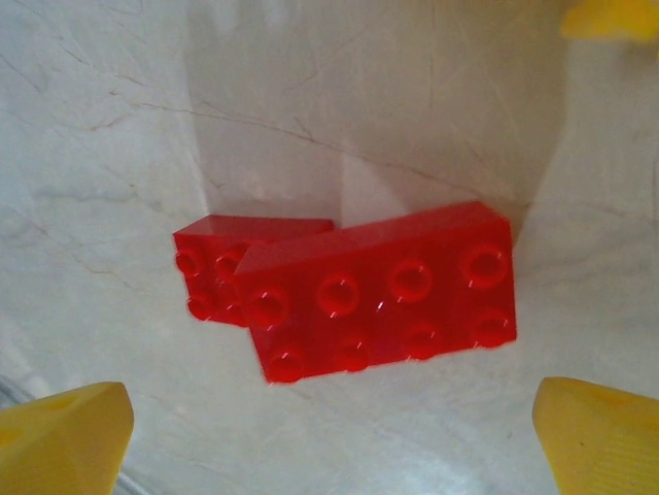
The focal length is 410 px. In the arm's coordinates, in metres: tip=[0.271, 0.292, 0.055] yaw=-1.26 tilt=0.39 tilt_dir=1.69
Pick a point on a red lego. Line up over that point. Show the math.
Red lego: at (417, 286)
Going straight down, the gripper lands at: (342, 380)
Offset right in the picture ≈ 0.016 m
Offset up in the picture ≈ 0.025 m
Picture right, in the arm's axes = (cos(yaw), sin(yaw)) = (cos(-1.26), sin(-1.26)) = (0.306, -0.952)
Picture up, in the arm's axes = (-sin(yaw), cos(yaw)) = (0.952, 0.306)
Move = offset right × picture right + offset up × picture up = 0.016 × (0.306, -0.952) + 0.025 × (0.952, 0.306) = (0.029, -0.008) m
New position = tip + move = (0.271, 0.292) + (0.029, -0.008) = (0.300, 0.284) m
Distance to move = √(0.029² + (-0.008)²) = 0.030 m
Already lined up (within 0.02 m)? 0.030 ≥ 0.02, so no
